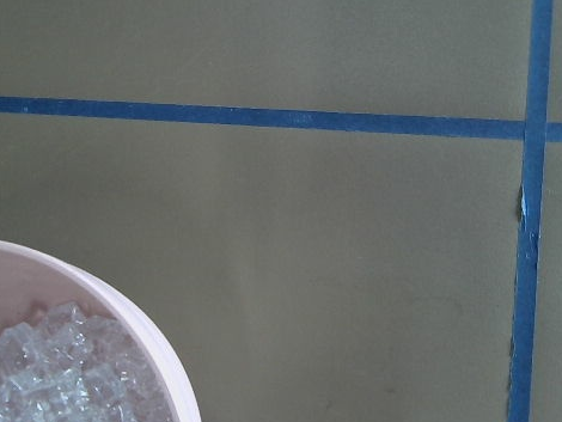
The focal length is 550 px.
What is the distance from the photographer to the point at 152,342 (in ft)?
0.72

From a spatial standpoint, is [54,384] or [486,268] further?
[486,268]

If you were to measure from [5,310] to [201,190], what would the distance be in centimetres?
12.2

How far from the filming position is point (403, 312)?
28.8 cm

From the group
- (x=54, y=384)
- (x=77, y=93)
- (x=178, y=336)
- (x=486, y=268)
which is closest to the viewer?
(x=54, y=384)

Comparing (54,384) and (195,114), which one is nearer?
(54,384)

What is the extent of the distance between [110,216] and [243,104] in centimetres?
10.0

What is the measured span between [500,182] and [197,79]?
17.5 cm

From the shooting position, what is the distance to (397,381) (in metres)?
0.28

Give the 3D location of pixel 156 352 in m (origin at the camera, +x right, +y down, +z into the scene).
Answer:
(-0.049, 0.055, 0.216)

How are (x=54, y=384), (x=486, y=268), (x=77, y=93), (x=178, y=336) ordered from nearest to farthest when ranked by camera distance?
(x=54, y=384)
(x=486, y=268)
(x=178, y=336)
(x=77, y=93)

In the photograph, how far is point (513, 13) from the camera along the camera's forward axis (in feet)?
0.96

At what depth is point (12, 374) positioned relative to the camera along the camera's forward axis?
0.27 m

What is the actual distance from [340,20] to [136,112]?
0.418 ft

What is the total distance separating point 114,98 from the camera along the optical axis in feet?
1.07

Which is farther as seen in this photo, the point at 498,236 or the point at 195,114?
the point at 195,114

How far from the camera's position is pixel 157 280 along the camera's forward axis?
1.017 ft

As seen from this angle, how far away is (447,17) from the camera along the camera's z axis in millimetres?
298

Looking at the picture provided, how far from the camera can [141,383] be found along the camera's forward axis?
267 millimetres

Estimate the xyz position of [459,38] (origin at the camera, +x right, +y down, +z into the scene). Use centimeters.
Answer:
(9.6, -9.2, 29.6)

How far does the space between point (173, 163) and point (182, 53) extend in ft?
0.21

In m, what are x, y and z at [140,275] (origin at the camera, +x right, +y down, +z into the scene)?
(-0.079, 0.036, 0.312)

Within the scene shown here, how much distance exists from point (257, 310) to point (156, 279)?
60 mm
